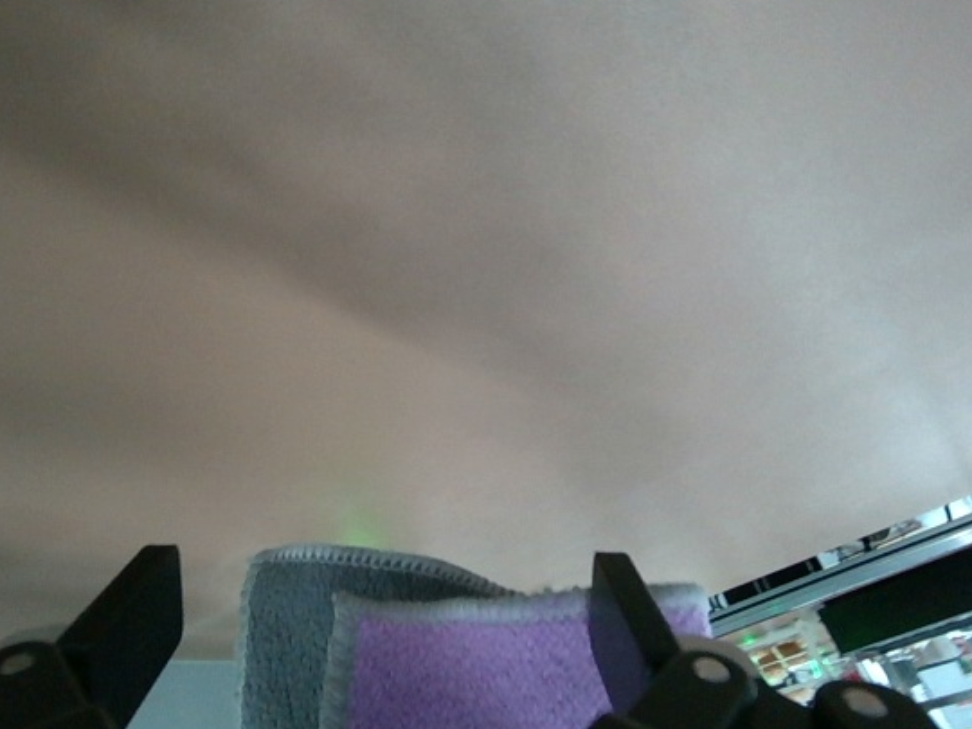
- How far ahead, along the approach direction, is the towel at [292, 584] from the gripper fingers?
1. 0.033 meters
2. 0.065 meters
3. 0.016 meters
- 2
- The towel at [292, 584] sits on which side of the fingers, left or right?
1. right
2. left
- 2
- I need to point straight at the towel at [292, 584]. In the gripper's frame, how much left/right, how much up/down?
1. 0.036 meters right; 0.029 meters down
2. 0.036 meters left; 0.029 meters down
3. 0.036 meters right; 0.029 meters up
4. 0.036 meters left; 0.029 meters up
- 2
